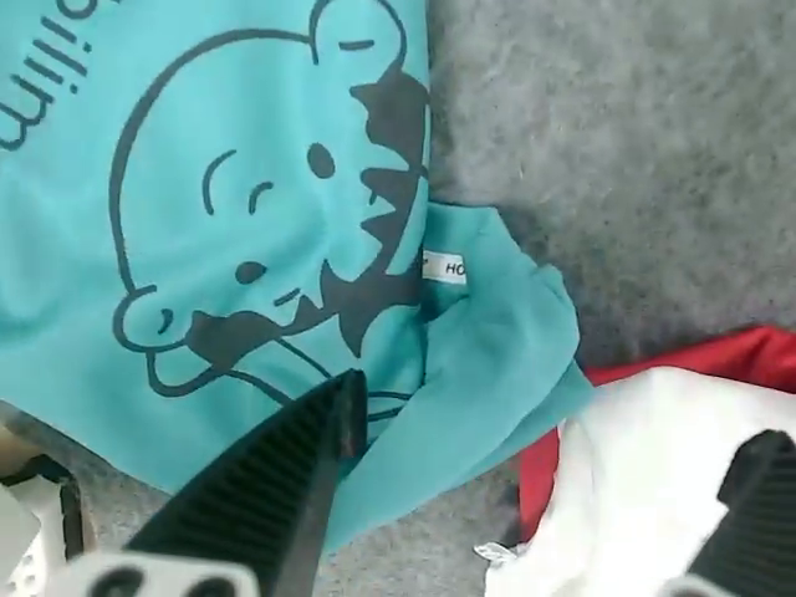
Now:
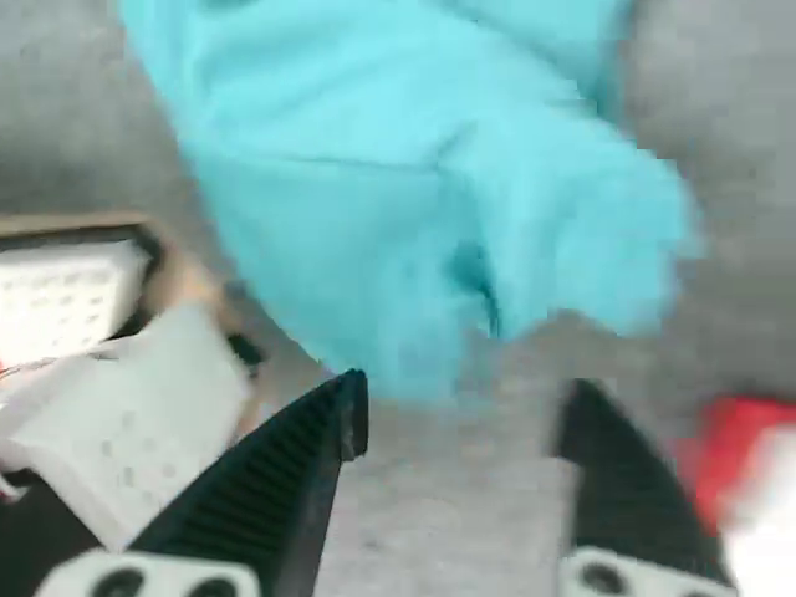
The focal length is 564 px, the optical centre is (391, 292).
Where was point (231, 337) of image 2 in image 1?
[35, 463]
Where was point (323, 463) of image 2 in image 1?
on the gripper
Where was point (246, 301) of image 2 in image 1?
[42, 424]
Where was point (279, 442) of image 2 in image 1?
on the gripper
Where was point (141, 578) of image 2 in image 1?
on the gripper
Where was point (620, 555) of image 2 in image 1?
on the gripper
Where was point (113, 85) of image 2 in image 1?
out of view
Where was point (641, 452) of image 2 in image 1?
on the gripper
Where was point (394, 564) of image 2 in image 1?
out of view
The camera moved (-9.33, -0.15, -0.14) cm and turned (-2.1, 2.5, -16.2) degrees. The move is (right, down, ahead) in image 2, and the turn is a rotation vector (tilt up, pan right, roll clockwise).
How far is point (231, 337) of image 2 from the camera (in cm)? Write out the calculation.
In image 1: (35, 463)
Lens distortion: small
With the camera's turn undone = (35, 463) rotated by (2.1, -2.5, 16.2) degrees = (-29, 334)
Shift in x = -29 - 231 = -260 px
Pixels from centre = -29 - 391 = -420 px
Depth = (focal length * move right - pixels from centre * move ahead) / shift = (564 * (-9.33) - (-420) * (-0.14)) / (-260) = (-5262.12 - 58.8) / (-260) = -5320.92 / (-260) = 20.5 cm
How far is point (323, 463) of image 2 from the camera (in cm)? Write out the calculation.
In image 1: it moves with the camera, so can't triangulate
Depth ~ 10.8 cm
